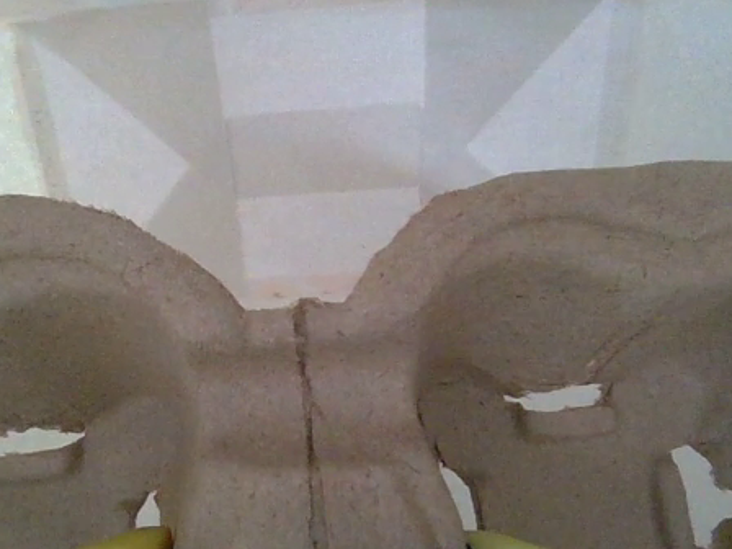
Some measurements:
- the pulp carrier near (x=314, y=386) distance from viewpoint: 7.5 centimetres
- lens-to-spot at (x=548, y=456) distance: 10.5 centimetres
- the spot at (x=208, y=397) range from camera: 7.4 centimetres
- the spot at (x=26, y=286) distance from lens: 7.8 centimetres
- the spot at (x=64, y=214) range from camera: 8.2 centimetres
